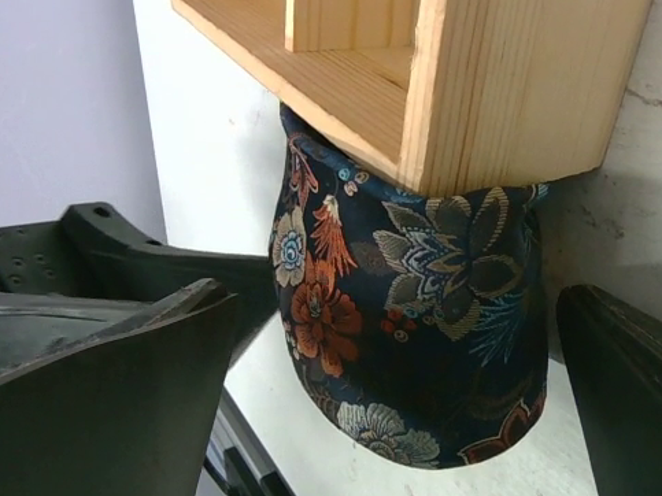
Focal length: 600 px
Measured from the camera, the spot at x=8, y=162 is 56 cm away.
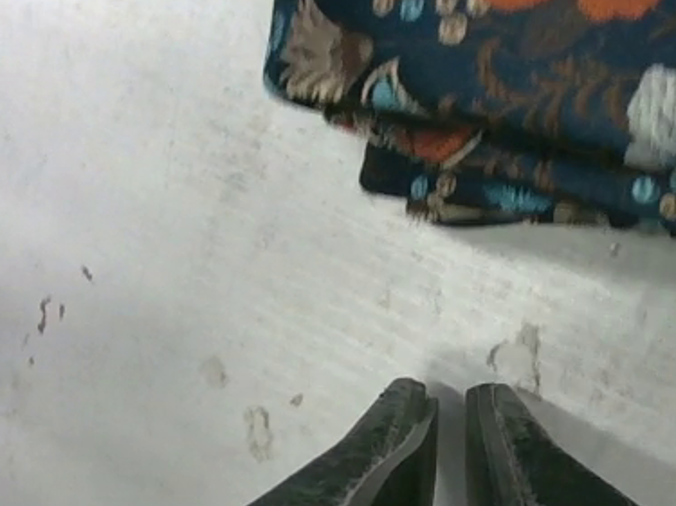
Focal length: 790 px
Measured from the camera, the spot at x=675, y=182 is 9 cm away.
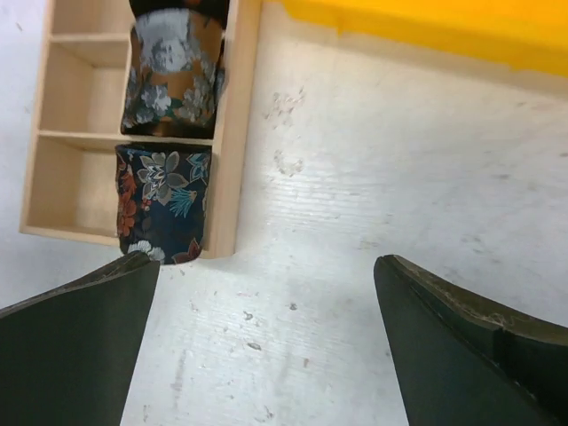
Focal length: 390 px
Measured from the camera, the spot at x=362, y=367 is 29 cm away.
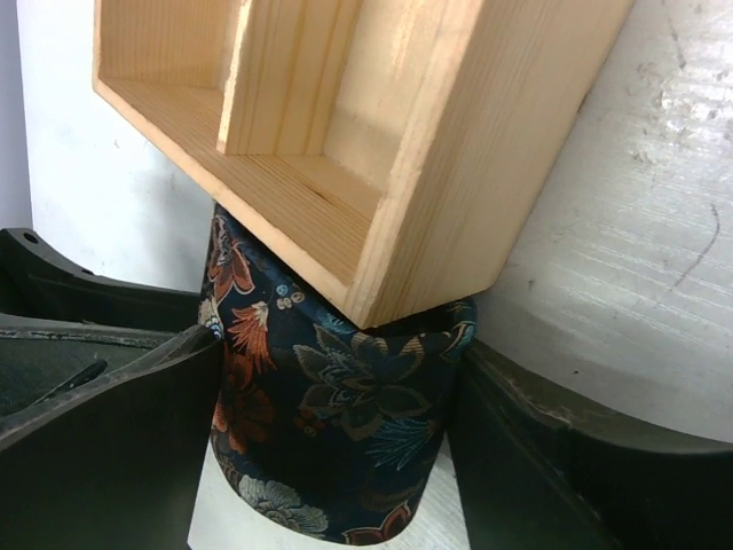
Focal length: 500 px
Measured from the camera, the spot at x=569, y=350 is 13 cm away.
